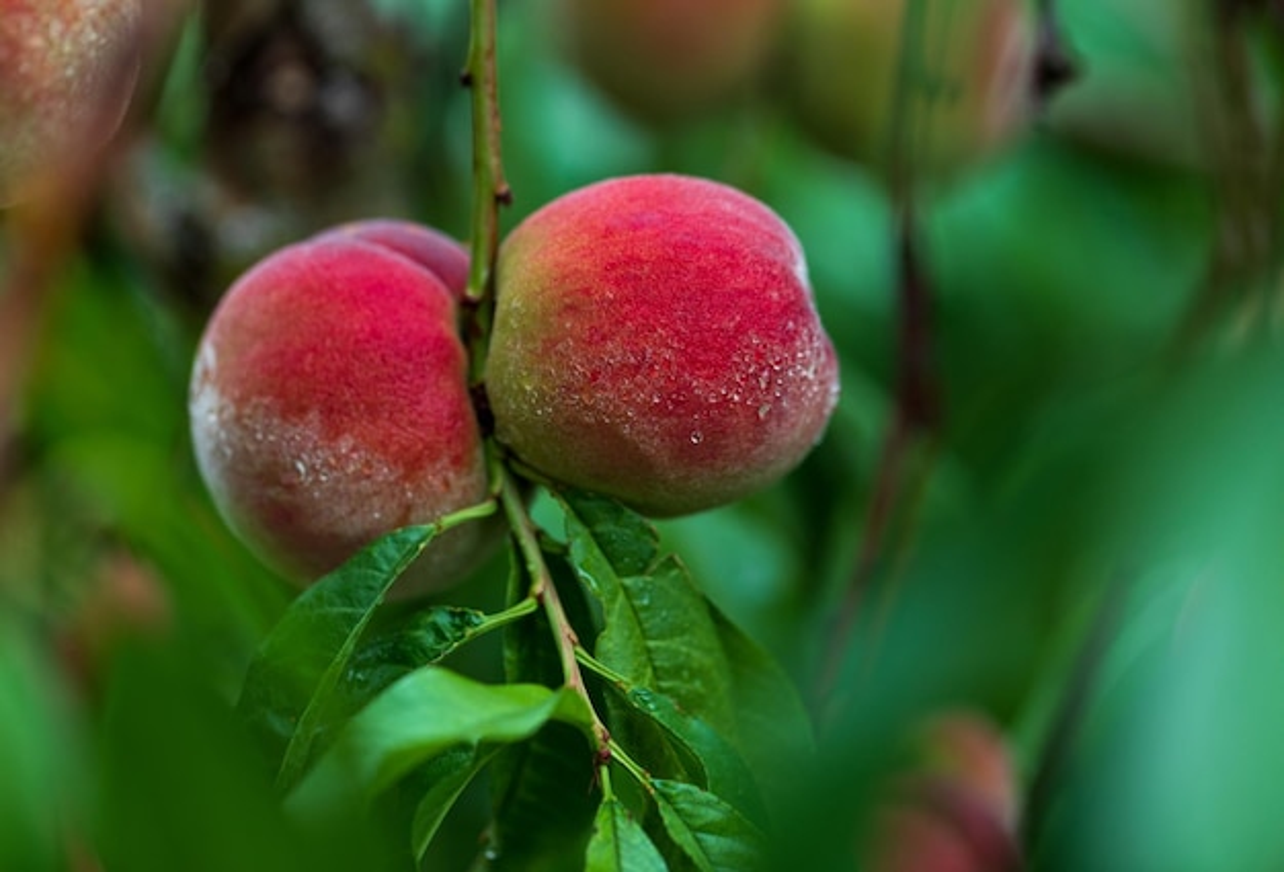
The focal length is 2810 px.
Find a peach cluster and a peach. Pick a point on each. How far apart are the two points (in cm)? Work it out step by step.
Peach cluster: pixel (573, 372), depth ≈ 51.7 cm
Peach: pixel (343, 403), depth ≈ 52.5 cm
Gap in the image plane ≈ 4.3 cm
Depth gap = 52.5 - 51.7 = 0.8 cm
Total distance = sqrt(gap in the image plane^2 + depth gap^2) = sqrt(4.3^2 + 0.8^2) = 4.4 cm
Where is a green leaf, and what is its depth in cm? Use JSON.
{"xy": [427, 731], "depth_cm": 42.0}
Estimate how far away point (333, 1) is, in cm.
76.2
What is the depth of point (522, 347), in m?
0.526
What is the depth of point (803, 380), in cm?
52.6
